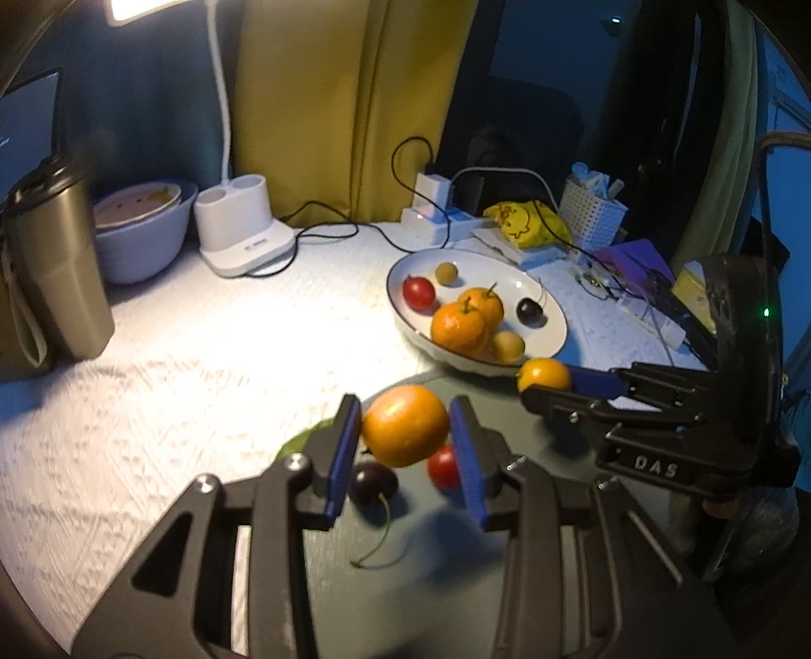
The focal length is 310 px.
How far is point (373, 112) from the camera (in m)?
0.307
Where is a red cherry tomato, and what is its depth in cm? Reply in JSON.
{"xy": [418, 291], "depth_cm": 27.2}
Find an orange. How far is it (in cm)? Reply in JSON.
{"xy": [406, 424], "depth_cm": 11.2}
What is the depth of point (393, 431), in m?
0.111
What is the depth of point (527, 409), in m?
0.171
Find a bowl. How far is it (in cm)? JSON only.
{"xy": [161, 243], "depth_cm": 22.9}
